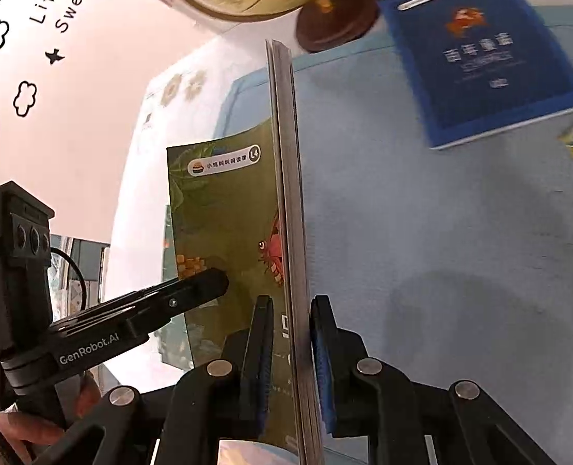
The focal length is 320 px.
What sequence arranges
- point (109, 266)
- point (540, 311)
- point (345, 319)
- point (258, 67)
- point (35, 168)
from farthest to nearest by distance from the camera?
point (35, 168), point (109, 266), point (258, 67), point (345, 319), point (540, 311)

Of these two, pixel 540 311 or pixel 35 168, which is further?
pixel 35 168

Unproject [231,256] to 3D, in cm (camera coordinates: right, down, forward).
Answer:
(-3.6, 1.6, 20.3)

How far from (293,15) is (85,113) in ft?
4.196

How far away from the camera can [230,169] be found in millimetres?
200

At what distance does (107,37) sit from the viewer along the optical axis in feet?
4.049

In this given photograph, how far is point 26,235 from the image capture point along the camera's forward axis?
0.138 metres

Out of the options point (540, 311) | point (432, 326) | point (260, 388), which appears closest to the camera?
point (260, 388)

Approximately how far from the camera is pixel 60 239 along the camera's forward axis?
4.480 feet

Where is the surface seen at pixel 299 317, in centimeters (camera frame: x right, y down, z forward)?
(0.5, 3.2, 11.8)

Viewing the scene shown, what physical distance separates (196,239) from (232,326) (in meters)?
0.063

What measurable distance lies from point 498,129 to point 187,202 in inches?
10.18

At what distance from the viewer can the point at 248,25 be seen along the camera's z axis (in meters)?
0.498

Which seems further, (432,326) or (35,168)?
(35,168)

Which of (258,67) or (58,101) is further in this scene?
(58,101)

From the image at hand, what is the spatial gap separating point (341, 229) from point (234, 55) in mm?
400

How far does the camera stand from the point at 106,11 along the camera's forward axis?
119.4 centimetres

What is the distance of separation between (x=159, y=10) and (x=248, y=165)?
1934 millimetres

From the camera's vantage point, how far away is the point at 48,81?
105.6 cm

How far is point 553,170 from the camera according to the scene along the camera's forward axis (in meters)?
0.185

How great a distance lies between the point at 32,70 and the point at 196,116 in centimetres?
123.0

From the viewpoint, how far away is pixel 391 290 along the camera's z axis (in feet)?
0.865

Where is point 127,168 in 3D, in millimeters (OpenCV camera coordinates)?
(-402, -161, 724)
